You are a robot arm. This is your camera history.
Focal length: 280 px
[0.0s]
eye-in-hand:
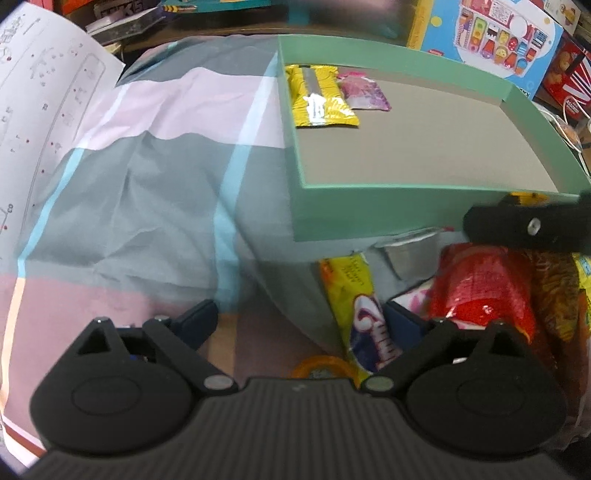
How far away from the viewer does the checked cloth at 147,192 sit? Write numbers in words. nineteen centimetres
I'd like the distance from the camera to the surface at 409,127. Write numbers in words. twenty-six centimetres
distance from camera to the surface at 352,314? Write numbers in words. fourteen centimetres
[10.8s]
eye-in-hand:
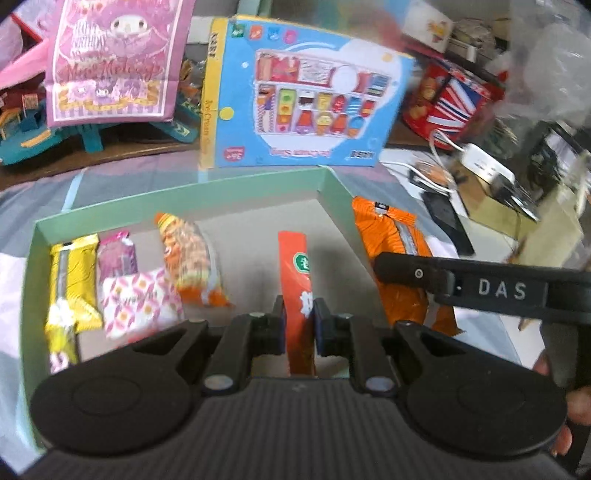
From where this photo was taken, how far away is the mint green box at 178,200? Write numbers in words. twenty-nine centimetres
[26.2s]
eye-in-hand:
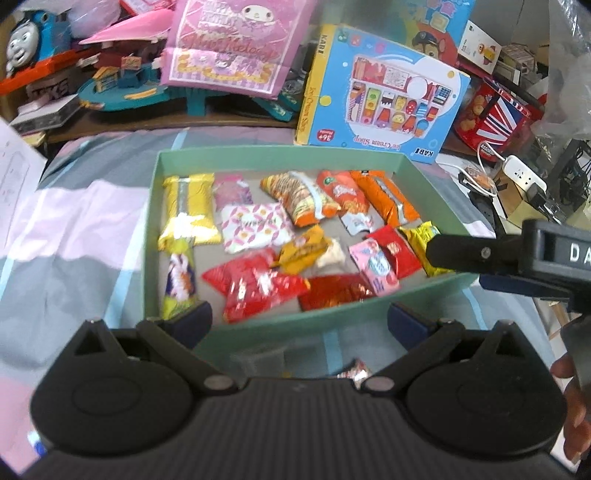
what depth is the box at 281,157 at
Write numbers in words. thirty-seven centimetres
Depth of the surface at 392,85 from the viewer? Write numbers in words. forty-three centimetres
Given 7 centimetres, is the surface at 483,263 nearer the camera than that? nope
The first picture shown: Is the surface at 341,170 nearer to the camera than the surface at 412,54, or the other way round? the surface at 341,170
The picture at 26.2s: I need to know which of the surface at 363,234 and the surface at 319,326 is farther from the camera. the surface at 363,234
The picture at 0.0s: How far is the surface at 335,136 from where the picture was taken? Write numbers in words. twenty-four centimetres
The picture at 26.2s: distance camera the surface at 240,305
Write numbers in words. twenty-three centimetres
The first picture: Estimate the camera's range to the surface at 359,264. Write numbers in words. fifteen centimetres
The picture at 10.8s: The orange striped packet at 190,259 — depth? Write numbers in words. twenty-two centimetres
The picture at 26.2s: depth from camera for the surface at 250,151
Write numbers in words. thirty-five centimetres
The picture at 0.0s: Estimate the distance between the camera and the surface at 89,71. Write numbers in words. twenty-six centimetres
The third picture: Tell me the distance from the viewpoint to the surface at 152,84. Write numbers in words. forty-three centimetres
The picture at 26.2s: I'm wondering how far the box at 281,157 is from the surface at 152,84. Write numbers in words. thirty-four centimetres
